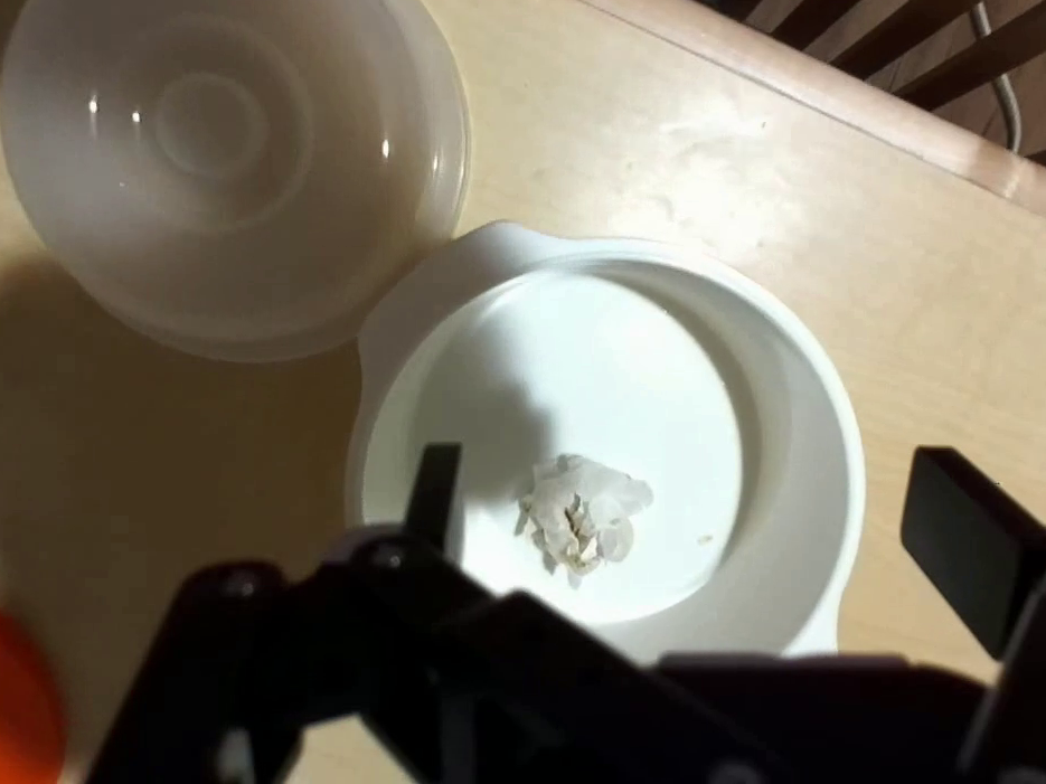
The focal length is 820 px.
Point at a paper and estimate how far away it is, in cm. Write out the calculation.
Pixel: (584, 511)
Endpoints: (524, 493), (632, 544)
Size in pixels = √((632 - 524)² + (544 - 493)²) = 119 px
True size ≈ 6.1 cm
Distance = focal length · true size / size in pixels = 820 · 6.1 / 119 = 42.0 cm
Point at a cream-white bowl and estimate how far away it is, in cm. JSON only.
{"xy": [791, 583], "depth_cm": 36.9}
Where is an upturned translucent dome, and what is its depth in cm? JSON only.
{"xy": [232, 168], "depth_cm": 33.6}
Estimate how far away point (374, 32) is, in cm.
34.6
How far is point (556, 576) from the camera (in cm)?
41.9
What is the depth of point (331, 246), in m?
0.347
